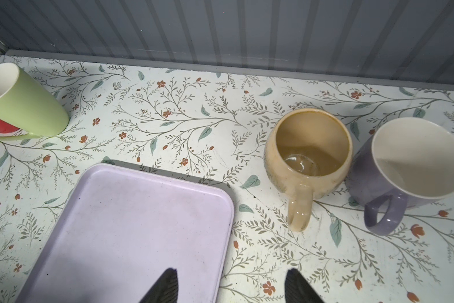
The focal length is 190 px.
Query: Measuring each object's horizontal distance from the right edge of the image, which is closer, the purple mug located at (x=409, y=168) or the tan mug located at (x=309, y=143)?
Result: The purple mug.
Query: If a vertical line is drawn on the image halfway between the tan mug located at (x=309, y=143) and the purple mug located at (x=409, y=168), is the tan mug located at (x=309, y=143) to its left or right?
Result: Left.
Query: To move the lilac tray located at (x=139, y=223) to the centre of the picture, should it be slid right or left?
Result: Right.
